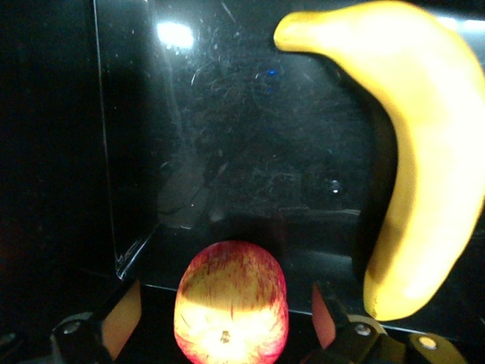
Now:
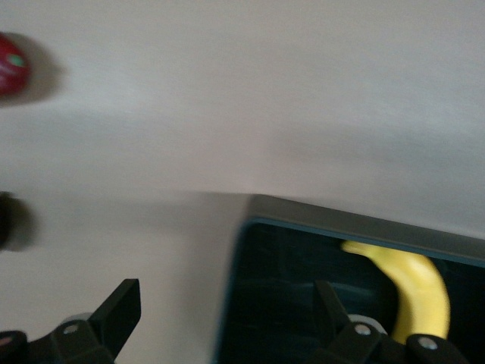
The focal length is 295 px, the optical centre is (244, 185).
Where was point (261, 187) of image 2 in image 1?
out of view
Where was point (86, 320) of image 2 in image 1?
on the gripper
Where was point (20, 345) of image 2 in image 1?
on the gripper
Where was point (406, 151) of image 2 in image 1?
out of view
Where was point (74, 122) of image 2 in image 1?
out of view
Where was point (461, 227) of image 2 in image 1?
out of view
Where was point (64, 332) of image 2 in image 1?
on the gripper
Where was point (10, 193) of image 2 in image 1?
out of view
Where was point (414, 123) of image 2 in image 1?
out of view
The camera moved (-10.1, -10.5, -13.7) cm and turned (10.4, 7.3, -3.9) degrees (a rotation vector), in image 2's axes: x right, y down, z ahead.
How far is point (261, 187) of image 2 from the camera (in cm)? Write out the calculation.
Match in image 1: out of view, so can't triangulate
Depth ≈ 29.5 cm
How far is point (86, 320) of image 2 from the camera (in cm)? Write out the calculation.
Match in image 1: it moves with the camera, so can't triangulate
Depth ≈ 11.2 cm
